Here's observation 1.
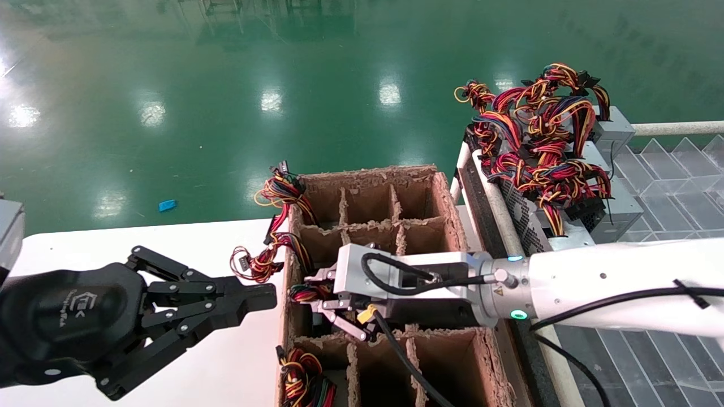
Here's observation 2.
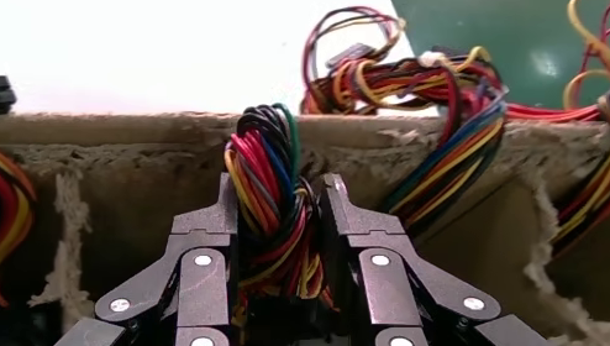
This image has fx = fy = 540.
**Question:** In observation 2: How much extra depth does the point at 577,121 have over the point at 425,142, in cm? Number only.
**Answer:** 4.0

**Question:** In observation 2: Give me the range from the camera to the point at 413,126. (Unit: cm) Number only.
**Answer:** 20.0

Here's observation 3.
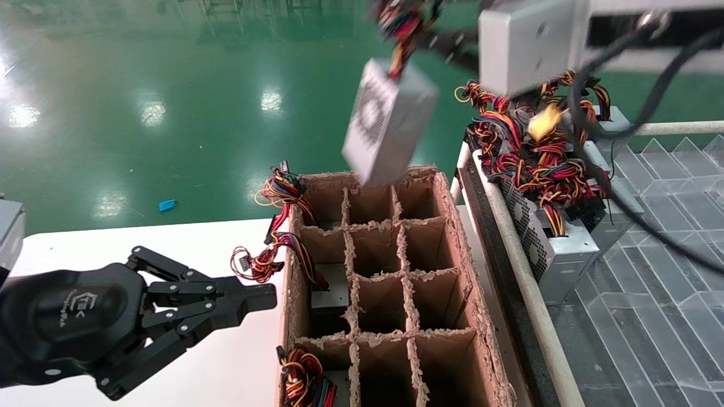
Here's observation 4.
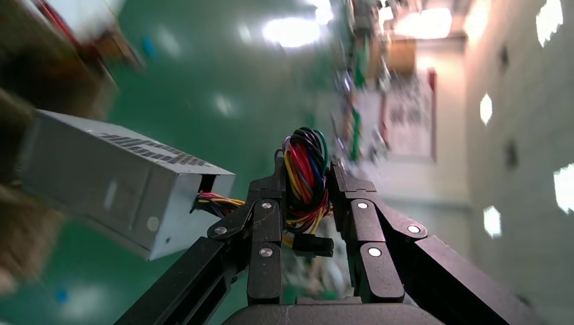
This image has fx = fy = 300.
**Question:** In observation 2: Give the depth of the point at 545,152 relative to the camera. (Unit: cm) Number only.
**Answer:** 23.2

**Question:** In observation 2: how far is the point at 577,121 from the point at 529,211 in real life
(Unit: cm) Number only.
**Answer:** 4.6

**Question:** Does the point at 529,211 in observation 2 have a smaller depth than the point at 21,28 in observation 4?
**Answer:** yes

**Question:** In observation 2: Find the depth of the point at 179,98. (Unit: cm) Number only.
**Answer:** 49.9

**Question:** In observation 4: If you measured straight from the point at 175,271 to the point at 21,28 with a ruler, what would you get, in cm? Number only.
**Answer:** 38.9

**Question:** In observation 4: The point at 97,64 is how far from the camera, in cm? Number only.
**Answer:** 36.9

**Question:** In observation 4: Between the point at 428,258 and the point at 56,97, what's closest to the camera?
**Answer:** point at 428,258

